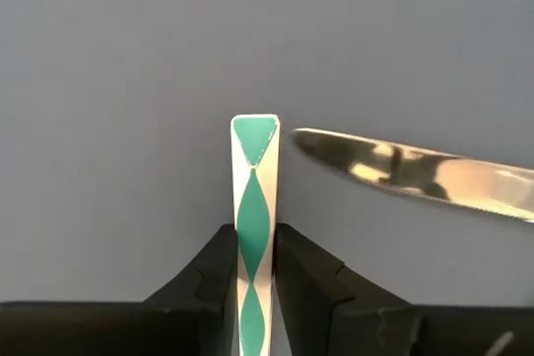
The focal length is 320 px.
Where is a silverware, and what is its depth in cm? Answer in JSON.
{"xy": [412, 171], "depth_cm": 10.8}
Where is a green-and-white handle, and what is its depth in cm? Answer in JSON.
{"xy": [254, 128], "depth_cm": 9.5}
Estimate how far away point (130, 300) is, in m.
0.118
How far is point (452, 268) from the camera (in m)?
0.113
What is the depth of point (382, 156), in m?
0.108
